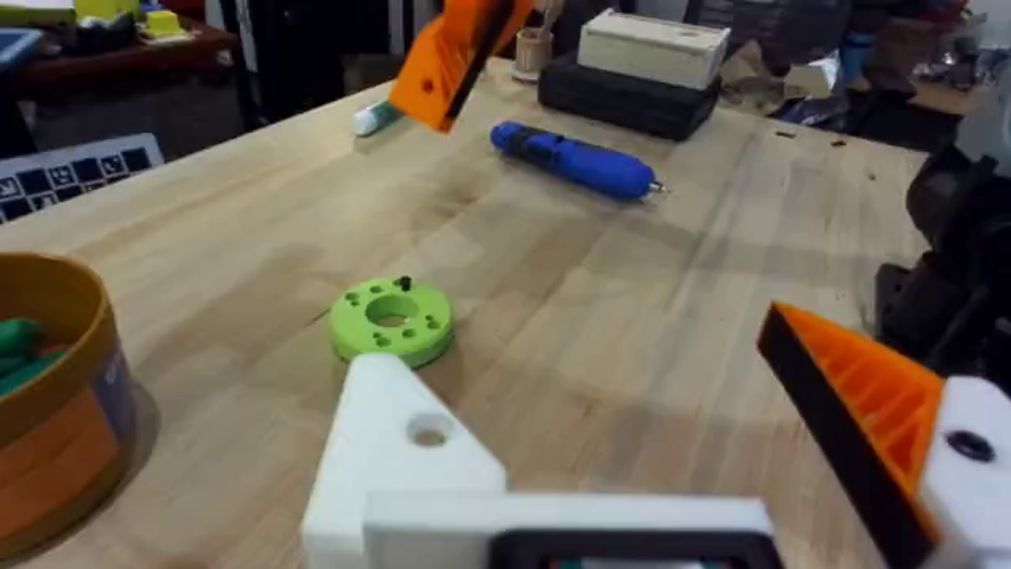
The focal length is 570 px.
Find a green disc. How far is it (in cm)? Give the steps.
Position in the image: (390, 315)
Edge pixels: (330, 322), (452, 322)
Apparent size = 452 - 330 = 122 px
True size ≈ 8.5 cm
Depth = focal length * true size / apparent size = 570 * 8.5 / 122 = 39.7 cm
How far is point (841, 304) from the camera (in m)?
0.501
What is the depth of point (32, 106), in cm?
288.7
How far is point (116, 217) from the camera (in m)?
0.532
